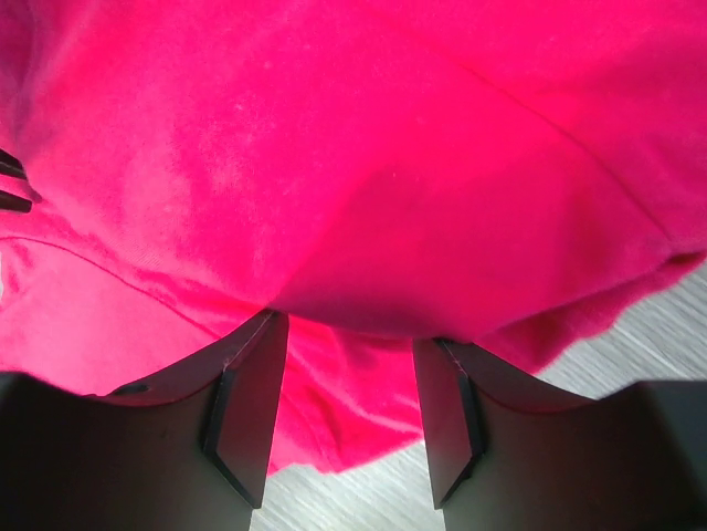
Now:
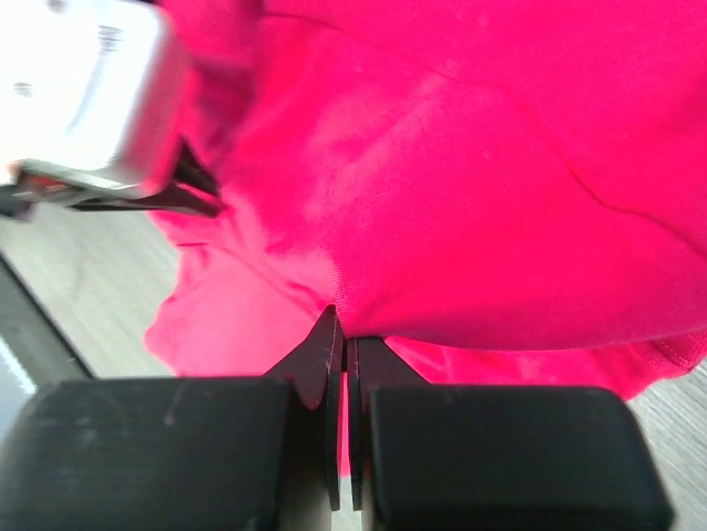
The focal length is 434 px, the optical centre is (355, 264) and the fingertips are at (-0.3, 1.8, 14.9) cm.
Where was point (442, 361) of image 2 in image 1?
[329, 346]
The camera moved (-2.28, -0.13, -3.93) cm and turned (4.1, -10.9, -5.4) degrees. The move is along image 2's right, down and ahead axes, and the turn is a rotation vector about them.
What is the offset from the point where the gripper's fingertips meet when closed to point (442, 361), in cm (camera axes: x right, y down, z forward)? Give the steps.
Match in image 1: (329, 346)
Lens distortion: small
Without the rotation = (329, 346) rotated by (-4.1, 10.9, 5.4) degrees = (403, 380)
Disparity in x = 403 - 442 = -39 px
Pixels from centre = 403 - 355 = 48 px
Depth = (focal length × move right - pixels from centre × move ahead) / disparity = (434 × (-2.28) - 48 × (-3.93)) / (-39) = (-989.52 - (-188.64)) / (-39) = -800.88 / (-39) = 20.5 cm
Right of the camera = (x - centre x) × depth / focal length = (442 - 355) × 20.5 / 434 = 4.1 cm
Down from the camera = (y - centre y) × depth / focal length = (361 - 264) × 20.5 / 434 = 4.6 cm
Offset = (right, down, depth) - fingertips = (4.1, 4.6, 20.5) - (-0.3, 1.8, 14.9) = (4.4, 2.8, 5.6) cm
Between the fingers? no
